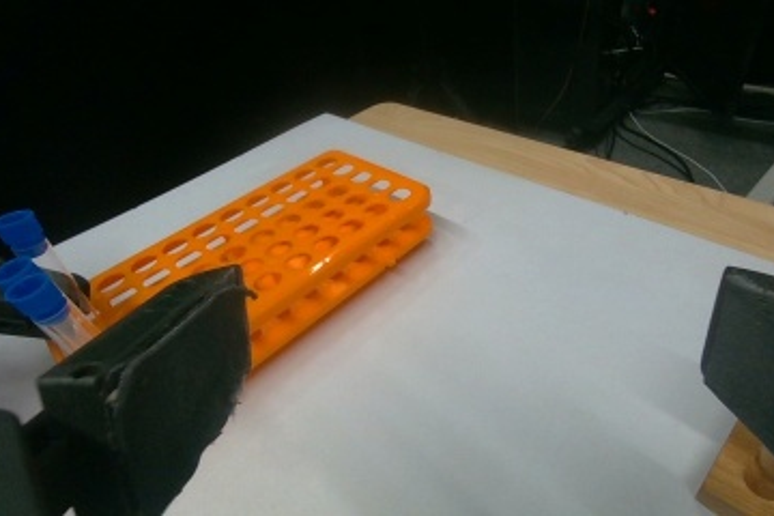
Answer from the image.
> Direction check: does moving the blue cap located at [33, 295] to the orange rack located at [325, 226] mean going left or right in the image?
Right.
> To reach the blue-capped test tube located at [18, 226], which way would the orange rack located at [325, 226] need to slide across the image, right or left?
Left.
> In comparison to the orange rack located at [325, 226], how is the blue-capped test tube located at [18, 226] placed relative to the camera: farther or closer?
Closer.
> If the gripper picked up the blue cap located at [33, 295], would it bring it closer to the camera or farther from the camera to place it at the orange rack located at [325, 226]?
Farther.
